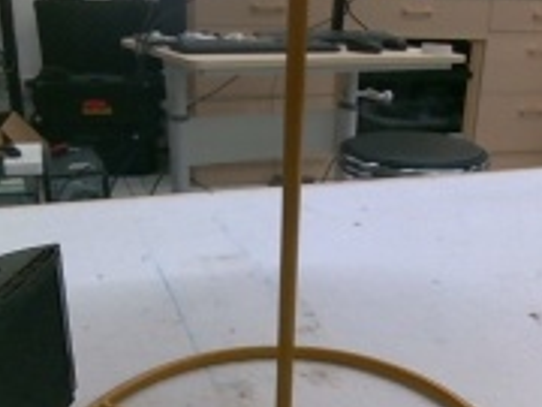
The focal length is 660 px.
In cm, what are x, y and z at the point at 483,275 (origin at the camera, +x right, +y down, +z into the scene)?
(12.5, 4.3, 37.8)

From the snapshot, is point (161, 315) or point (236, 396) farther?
point (161, 315)

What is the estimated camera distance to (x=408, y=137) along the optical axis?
59.88 inches

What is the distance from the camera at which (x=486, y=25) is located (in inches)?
117.65

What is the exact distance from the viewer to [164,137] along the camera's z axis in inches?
113.62

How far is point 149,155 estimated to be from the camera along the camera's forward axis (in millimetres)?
2898

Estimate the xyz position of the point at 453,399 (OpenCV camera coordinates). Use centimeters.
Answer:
(7.2, 7.7, 25.0)

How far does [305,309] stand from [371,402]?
0.279 feet

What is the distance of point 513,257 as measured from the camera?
0.406 metres

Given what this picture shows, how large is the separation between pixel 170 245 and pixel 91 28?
2.810 meters

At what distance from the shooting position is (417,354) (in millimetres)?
293

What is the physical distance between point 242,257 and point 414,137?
3.898ft

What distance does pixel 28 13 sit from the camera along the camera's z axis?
307.6 cm

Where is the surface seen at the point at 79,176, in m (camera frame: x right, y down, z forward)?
(-0.504, -0.069, 1.760)

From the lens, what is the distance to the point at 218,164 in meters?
2.196

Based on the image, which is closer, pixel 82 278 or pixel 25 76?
pixel 82 278

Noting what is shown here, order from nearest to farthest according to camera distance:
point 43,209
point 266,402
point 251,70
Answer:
point 266,402 < point 43,209 < point 251,70

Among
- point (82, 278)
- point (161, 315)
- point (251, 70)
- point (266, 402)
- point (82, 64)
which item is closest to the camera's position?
point (266, 402)

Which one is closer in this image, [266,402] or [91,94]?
[266,402]

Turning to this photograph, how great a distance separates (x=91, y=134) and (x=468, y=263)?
265.4 centimetres

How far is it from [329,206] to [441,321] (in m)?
0.188

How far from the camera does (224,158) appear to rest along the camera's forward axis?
7.117ft

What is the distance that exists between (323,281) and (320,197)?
161mm
